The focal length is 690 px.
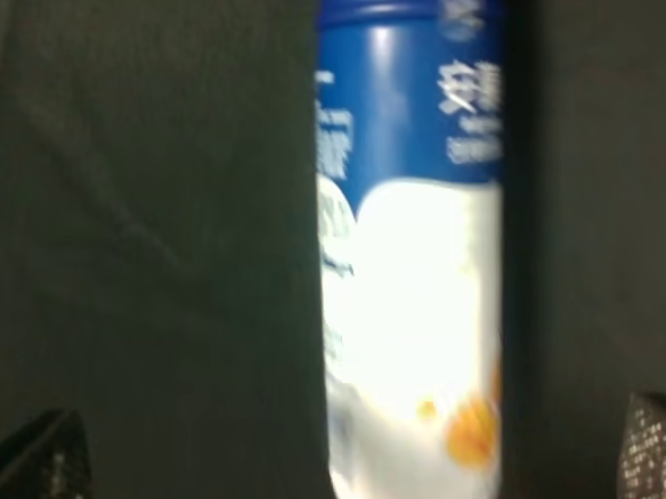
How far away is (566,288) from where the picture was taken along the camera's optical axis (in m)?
0.227

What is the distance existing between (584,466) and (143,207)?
0.176 meters

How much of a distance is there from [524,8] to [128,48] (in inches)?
5.07

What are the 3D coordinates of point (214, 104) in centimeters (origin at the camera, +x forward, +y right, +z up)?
(23.7, -4.0, 4.9)

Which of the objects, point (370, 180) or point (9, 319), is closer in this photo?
point (370, 180)

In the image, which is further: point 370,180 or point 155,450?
point 155,450

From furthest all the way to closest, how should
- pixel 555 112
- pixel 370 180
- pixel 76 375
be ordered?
pixel 76 375
pixel 555 112
pixel 370 180

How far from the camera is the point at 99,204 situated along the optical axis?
249 millimetres

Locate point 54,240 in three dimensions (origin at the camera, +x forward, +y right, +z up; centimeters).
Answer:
(25.4, -10.1, 0.3)

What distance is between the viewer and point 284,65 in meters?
0.232

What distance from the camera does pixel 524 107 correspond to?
0.722 feet

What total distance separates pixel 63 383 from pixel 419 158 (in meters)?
0.171

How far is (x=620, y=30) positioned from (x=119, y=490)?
0.242 m

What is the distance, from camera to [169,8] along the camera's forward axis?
231 mm

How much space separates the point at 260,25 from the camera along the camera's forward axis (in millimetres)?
230

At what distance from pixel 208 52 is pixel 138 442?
0.147m

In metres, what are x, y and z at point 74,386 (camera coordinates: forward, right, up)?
(0.265, -0.098, -0.052)

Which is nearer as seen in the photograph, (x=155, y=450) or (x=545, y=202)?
(x=545, y=202)

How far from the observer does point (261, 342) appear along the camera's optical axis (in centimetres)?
25.5

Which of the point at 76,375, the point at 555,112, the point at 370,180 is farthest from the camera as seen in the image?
the point at 76,375

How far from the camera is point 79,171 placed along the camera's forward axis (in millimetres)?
247

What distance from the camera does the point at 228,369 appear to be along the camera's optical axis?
0.846 ft

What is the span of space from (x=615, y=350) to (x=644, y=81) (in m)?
0.085
